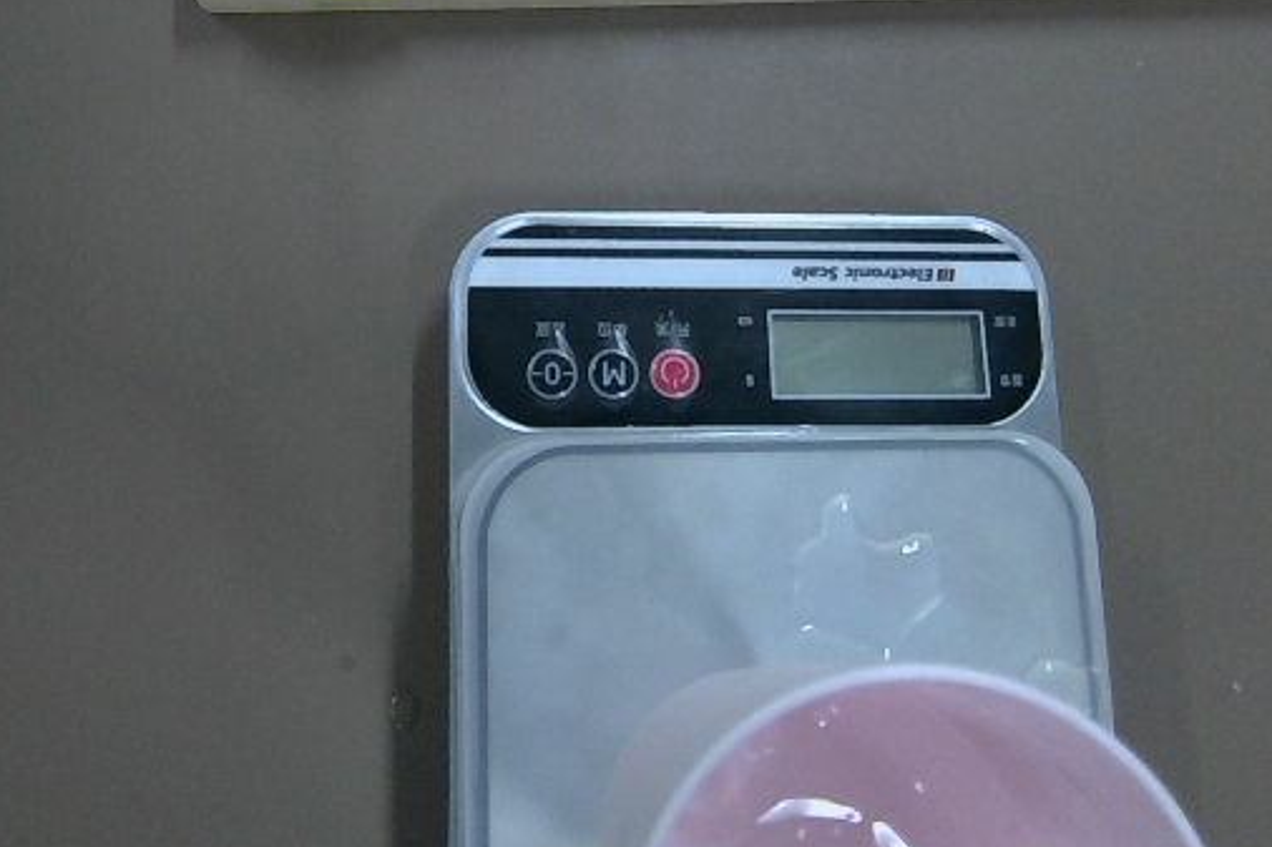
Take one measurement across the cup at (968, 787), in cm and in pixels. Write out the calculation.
Real span ≈ 9.4 cm
Opposite edges: (614, 787), (1162, 787)
Span in the image = 1162 - 614 = 548 px
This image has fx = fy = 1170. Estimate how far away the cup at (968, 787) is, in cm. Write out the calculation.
Depth = focal length × real span / span in the image = 1170 × 9.4 / 548 = 20.1 cm
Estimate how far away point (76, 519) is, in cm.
27.6
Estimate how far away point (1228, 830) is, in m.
0.293
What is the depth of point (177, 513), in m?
0.278
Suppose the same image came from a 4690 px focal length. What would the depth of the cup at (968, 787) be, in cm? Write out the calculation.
Depth = focal length × real span / span in the image = 4690 × 9.4 / 548 = 80.4 cm
